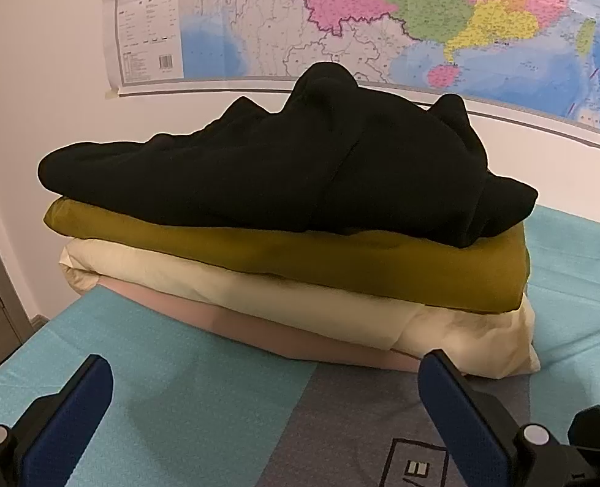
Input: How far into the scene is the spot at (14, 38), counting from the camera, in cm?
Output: I'd estimate 46.6 cm.
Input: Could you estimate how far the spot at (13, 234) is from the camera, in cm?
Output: Depth: 78.4 cm.
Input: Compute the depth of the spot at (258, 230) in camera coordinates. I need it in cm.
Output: It's about 25.3 cm away.
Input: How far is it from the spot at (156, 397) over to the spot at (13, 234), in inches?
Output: approx 34.6 in
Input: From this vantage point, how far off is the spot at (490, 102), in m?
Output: I'd say 0.344 m.
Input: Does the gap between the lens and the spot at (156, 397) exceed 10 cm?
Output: Yes.
